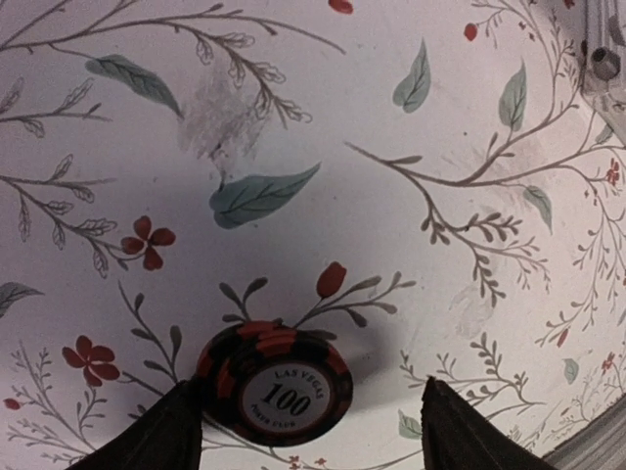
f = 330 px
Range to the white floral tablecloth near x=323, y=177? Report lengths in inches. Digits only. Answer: 3.7
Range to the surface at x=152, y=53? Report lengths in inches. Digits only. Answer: 3.1
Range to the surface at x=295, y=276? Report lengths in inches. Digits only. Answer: 3.8
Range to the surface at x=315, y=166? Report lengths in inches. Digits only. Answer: 3.6
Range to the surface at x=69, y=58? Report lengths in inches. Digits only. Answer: 2.8
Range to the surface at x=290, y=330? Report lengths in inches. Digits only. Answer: 3.6
